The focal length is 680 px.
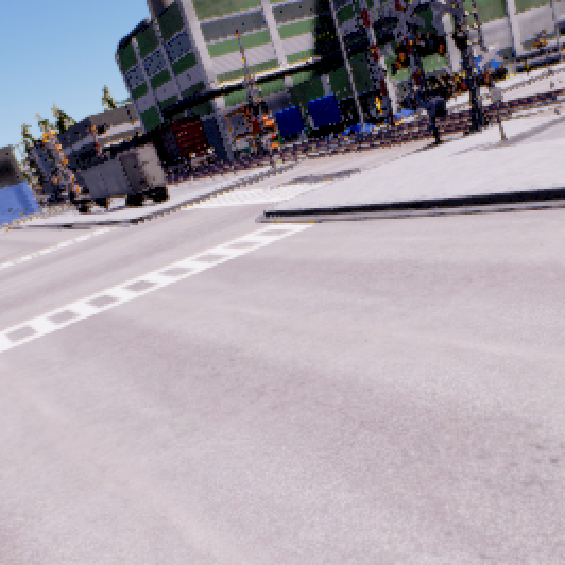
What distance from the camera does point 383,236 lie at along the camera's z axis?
14.9 meters

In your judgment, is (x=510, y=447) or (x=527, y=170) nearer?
(x=510, y=447)

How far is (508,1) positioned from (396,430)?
225ft

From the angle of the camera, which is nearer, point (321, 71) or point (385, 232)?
point (385, 232)

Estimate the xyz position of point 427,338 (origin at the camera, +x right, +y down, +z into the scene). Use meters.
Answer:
(1.81, 0.71, 8.25)

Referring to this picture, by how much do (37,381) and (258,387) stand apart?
18.4ft

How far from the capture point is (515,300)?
28.0 feet

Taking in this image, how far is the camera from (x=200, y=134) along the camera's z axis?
2777 inches

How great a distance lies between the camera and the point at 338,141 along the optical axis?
154ft

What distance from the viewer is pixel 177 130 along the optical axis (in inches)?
2736

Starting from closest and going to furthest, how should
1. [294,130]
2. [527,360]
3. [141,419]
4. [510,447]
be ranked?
1. [510,447]
2. [527,360]
3. [141,419]
4. [294,130]

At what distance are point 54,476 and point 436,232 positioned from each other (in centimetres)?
879

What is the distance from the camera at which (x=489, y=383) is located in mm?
6527

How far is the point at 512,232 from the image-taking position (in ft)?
38.8

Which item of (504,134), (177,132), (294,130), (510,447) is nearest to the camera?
(510,447)

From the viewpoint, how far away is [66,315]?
18007mm

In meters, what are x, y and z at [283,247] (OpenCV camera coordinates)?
(0.10, -0.79, 17.55)

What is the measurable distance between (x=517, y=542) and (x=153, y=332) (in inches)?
388

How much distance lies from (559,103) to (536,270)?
68.7 feet

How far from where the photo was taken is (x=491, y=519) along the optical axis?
176 inches

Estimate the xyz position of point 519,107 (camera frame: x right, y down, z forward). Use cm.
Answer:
(1112, -797, 3231)

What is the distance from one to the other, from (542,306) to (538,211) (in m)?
5.23
